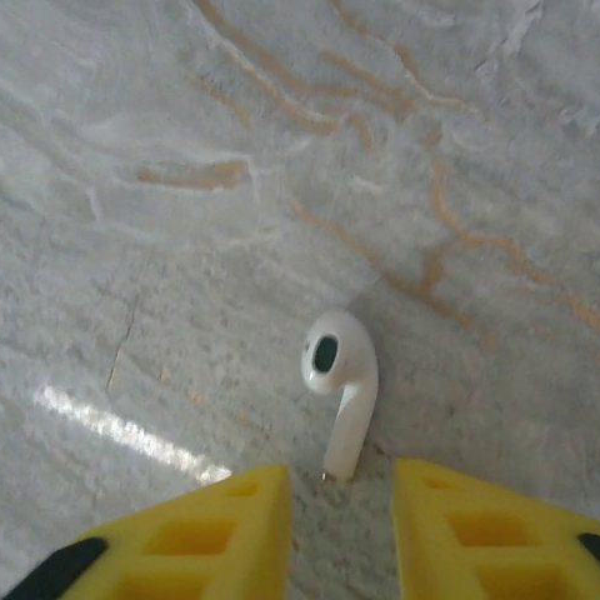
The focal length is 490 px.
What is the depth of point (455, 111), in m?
0.096
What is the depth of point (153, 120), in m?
0.102
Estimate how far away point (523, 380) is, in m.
0.094
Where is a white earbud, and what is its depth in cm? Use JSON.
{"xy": [339, 355], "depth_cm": 8.7}
